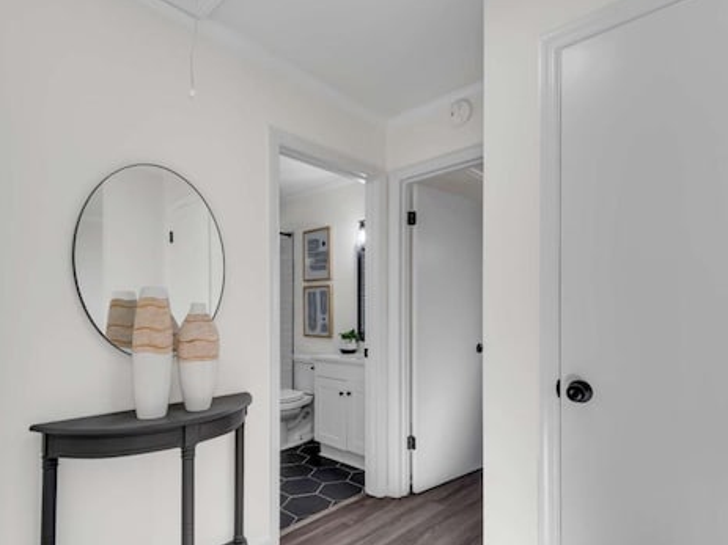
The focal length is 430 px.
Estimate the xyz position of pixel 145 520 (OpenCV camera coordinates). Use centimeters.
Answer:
(-87, 99, 164)

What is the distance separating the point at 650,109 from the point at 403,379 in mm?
1946

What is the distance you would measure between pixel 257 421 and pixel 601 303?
5.14 ft

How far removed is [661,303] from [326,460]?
278 centimetres

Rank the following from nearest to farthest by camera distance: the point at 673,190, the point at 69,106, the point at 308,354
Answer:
the point at 673,190
the point at 69,106
the point at 308,354

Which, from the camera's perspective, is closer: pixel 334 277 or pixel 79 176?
pixel 79 176

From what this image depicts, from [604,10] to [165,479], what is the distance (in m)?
2.32

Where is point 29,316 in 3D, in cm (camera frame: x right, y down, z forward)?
(-112, 15, 142)

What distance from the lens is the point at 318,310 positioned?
4.11 m

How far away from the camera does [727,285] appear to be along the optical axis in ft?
3.68

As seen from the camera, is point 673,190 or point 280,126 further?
point 280,126

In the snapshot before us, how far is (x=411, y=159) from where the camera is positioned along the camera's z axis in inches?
108

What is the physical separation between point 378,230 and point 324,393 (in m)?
1.48

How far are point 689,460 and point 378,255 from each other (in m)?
1.90

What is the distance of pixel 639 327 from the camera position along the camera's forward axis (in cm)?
125

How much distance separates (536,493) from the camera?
4.67 feet

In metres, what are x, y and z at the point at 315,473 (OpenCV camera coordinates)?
(-0.36, 1.48, 3.04)

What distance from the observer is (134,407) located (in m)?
1.64

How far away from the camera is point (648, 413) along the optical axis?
1221 mm

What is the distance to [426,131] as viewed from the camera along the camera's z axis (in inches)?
105

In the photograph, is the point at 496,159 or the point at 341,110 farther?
the point at 341,110

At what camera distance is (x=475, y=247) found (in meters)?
3.23

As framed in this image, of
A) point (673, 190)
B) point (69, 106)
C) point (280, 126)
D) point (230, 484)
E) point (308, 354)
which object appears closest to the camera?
point (673, 190)
